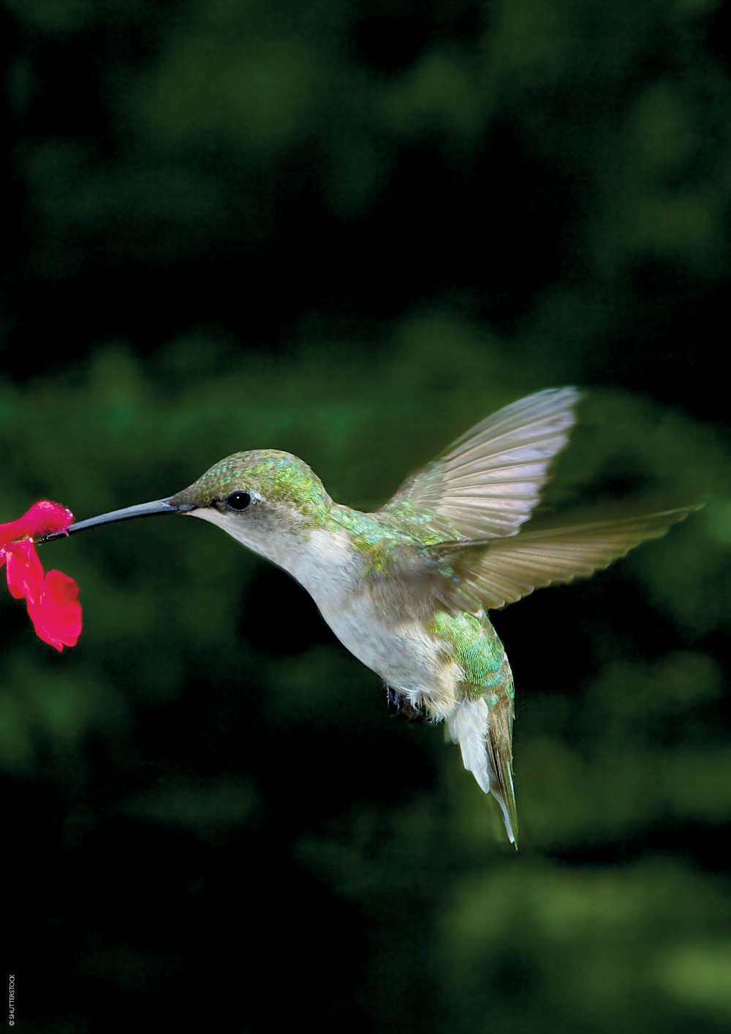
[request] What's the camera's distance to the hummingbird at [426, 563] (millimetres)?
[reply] Approximately 241 millimetres.
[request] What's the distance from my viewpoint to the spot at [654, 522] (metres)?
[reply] I'd estimate 0.214 metres.
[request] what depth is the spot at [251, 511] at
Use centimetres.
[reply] The spot at [251, 511] sits about 21.9 centimetres away.
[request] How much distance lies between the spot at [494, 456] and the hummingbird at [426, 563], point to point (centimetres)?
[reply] Roughly 3.6 centimetres.
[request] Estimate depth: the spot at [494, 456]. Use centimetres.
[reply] About 27.2 centimetres.
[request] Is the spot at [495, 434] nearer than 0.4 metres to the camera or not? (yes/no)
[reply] yes
